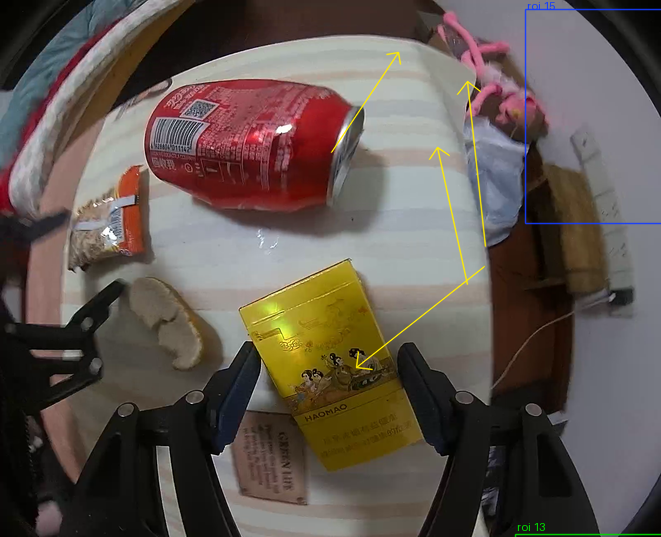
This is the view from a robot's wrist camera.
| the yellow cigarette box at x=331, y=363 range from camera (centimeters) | 10.9 |
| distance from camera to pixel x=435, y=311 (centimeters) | 11.9 |
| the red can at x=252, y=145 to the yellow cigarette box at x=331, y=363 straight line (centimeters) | 9.5 |
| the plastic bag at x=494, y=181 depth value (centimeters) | 43.3 |
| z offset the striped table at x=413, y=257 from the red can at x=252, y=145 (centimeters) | 4.2 |
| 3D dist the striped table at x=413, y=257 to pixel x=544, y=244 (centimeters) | 55.8 |
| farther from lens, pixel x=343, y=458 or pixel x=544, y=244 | pixel x=544, y=244 |
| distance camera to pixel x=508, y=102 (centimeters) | 34.4 |
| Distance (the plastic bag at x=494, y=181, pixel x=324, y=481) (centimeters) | 58.2 |
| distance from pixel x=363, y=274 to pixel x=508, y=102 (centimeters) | 58.1 |
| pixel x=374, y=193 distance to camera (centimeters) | 12.8 |
